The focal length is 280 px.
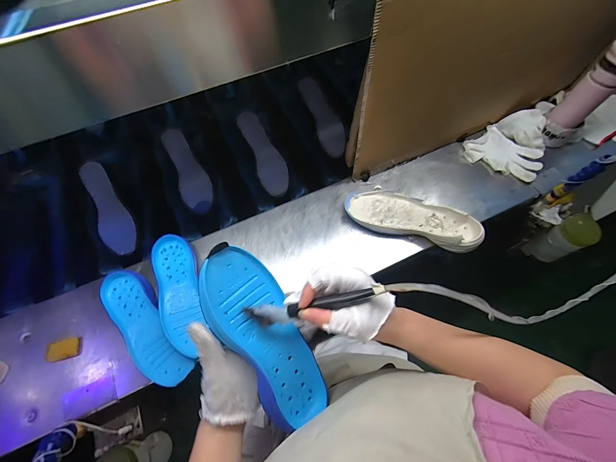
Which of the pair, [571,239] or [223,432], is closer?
[223,432]

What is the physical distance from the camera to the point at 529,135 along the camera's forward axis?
70.6 centimetres

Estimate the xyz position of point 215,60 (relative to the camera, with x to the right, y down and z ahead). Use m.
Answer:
(-0.199, -0.369, 0.599)

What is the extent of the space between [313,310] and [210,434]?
0.188 metres

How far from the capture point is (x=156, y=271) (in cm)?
53.4

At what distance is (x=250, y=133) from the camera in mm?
709

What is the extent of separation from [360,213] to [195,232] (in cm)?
40.3

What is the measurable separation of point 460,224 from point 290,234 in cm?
36.9

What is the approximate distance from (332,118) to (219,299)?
24.19 inches

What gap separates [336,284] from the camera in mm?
303

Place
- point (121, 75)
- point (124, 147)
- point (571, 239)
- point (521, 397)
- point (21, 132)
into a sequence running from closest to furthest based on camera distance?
point (521, 397)
point (21, 132)
point (121, 75)
point (571, 239)
point (124, 147)

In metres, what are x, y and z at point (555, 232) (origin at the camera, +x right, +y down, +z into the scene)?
(0.611, 0.003, 0.686)

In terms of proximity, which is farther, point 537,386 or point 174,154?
point 174,154

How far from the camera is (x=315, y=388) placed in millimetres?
372

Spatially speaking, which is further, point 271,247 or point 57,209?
point 57,209

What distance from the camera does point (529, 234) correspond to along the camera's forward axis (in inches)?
29.21

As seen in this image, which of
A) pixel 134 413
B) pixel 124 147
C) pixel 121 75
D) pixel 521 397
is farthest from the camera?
pixel 124 147

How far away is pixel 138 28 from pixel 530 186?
878 millimetres

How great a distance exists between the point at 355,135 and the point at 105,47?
43.9 cm

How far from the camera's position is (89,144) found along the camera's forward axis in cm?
79.3

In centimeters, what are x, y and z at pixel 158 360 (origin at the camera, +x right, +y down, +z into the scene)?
(-26.9, 23.2, 49.8)

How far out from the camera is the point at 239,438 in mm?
330

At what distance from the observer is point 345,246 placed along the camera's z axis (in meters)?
0.620
